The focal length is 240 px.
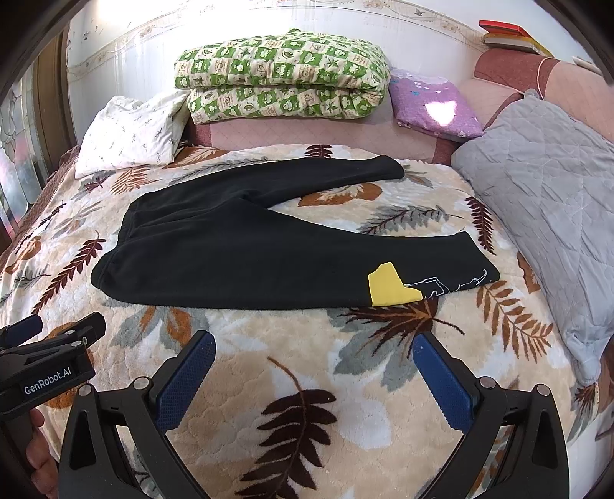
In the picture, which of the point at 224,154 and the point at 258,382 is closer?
the point at 258,382

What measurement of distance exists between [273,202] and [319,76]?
0.290 metres

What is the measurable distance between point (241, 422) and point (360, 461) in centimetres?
9.6

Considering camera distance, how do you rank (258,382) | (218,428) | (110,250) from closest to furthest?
(218,428) < (258,382) < (110,250)

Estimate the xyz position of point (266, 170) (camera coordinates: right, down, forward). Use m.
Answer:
(-0.086, -0.174, 0.410)

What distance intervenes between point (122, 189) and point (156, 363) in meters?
0.462

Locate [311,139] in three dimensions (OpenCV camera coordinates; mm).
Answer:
(-5, -318, 545)

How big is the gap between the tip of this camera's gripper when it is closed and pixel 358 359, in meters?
0.089

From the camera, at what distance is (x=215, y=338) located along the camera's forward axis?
0.654ft

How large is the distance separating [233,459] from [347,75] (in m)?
0.585

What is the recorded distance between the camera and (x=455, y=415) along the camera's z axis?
6.2cm

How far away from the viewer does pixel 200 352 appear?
93 mm

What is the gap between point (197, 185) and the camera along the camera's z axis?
1.223ft

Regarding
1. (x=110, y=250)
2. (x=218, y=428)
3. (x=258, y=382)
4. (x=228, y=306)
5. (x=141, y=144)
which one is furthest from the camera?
(x=141, y=144)

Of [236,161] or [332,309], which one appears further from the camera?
[236,161]

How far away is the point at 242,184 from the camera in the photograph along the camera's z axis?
0.383 metres

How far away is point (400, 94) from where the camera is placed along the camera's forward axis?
1.596ft

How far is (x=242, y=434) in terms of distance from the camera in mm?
140

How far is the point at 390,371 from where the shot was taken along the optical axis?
0.183 metres

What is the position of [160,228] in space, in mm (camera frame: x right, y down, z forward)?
(-217, -51, 283)

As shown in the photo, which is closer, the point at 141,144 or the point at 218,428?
the point at 218,428

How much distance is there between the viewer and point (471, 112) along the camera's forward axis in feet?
1.505

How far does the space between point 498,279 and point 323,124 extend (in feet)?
1.675

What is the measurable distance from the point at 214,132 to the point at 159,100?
0.228m

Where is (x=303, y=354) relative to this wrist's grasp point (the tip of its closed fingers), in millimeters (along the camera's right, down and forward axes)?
(-10, 43, 67)

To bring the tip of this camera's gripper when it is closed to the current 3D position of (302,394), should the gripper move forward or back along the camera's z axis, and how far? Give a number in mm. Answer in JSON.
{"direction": "forward", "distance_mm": 40}

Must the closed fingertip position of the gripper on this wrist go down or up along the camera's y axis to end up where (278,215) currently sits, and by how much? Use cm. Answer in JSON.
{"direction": "up", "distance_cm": 10.2}
